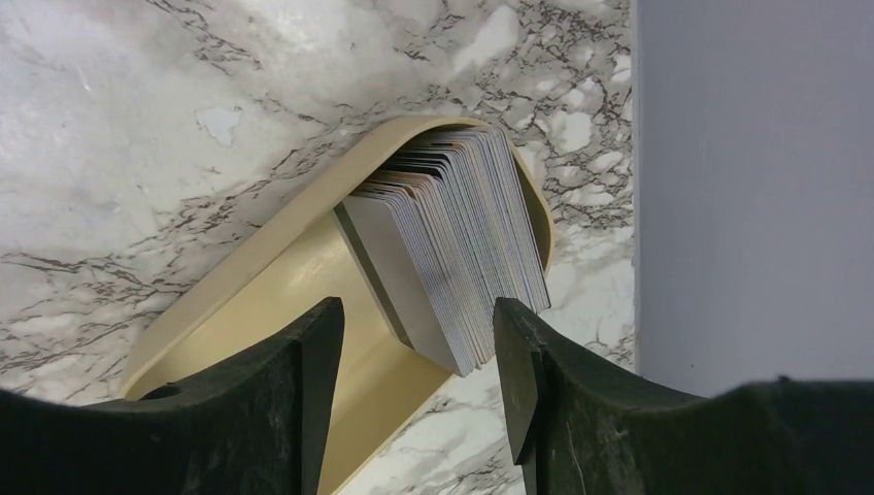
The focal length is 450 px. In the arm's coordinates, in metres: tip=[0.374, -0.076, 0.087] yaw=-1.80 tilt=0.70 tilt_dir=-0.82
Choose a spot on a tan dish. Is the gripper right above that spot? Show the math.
Tan dish: at (293, 267)
Spot straight below the gripper: (381, 268)
Offset right in the picture ≈ -0.031 m
Offset up in the picture ≈ -0.005 m
Picture right, in the arm's axes = (cos(yaw), sin(yaw)) = (cos(-1.80), sin(-1.80)) = (-0.227, -0.974)
Picture up, in the arm's axes = (-sin(yaw), cos(yaw)) = (0.974, -0.227)
Move = offset right × picture right + offset up × picture up = -0.031 × (-0.227, -0.974) + (-0.005) × (0.974, -0.227) = (0.002, 0.031) m
New position = tip + move = (0.374, -0.076) + (0.002, 0.031) = (0.376, -0.045) m
Distance to move = √(0.002² + 0.031²) = 0.031 m
Lined up (within 0.02 m)? 0.031 ≥ 0.02, so no
